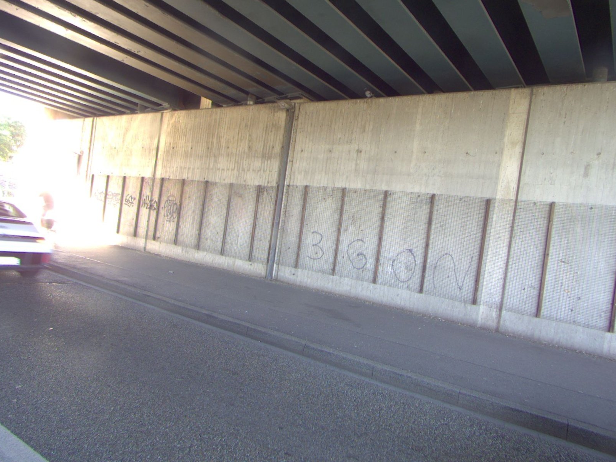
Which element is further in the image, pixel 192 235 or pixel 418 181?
pixel 192 235

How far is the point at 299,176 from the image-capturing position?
9.72 metres

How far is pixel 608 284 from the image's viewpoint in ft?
20.1

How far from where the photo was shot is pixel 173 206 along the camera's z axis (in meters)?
12.3

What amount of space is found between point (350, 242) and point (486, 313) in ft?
10.5

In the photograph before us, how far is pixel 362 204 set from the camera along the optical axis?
868cm

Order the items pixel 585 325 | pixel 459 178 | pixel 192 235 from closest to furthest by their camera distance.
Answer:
pixel 585 325, pixel 459 178, pixel 192 235

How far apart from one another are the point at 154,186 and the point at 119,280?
5867mm

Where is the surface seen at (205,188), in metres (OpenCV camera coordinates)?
(-3.06, -1.21, 11.52)

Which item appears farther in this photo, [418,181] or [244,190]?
[244,190]

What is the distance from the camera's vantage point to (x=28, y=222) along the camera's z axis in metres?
6.86

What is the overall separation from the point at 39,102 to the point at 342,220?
1543cm

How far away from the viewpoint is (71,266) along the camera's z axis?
28.8ft

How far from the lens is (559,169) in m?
6.64

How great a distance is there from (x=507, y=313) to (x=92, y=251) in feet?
36.9

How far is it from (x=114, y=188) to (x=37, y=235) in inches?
312

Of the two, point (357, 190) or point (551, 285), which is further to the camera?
point (357, 190)

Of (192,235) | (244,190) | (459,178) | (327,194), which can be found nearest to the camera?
(459,178)

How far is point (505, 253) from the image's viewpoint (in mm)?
7050

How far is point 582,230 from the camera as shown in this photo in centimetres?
637

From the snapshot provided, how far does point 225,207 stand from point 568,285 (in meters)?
8.45

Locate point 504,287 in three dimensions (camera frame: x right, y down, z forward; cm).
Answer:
(369, 102, 698)

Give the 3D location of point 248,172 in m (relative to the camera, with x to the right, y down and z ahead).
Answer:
(-1.63, -1.56, 10.66)
